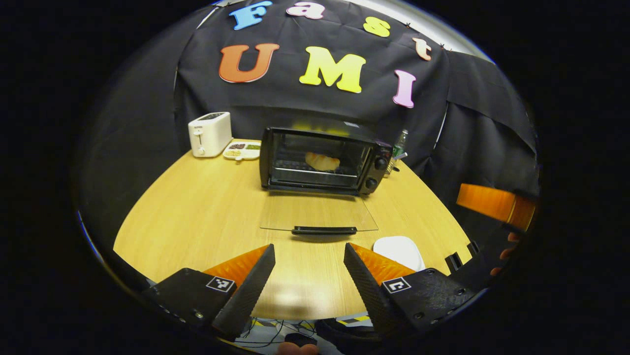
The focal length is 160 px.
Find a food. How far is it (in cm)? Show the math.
Location: (322, 163)
Edge pixels: (305, 158), (338, 167)
Size in pixels = √((338 − 305)² + (167 − 158)²) = 34 px
Physical size ≈ 8.7 cm
Distance from the camera = focal length × physical size ÷ size in pixels = 160 × 8.7 ÷ 34 = 40.9 cm
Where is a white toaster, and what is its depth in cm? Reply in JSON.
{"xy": [208, 128], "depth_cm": 40.4}
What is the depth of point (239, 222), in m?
0.30
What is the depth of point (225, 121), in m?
0.51
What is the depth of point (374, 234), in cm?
32.8
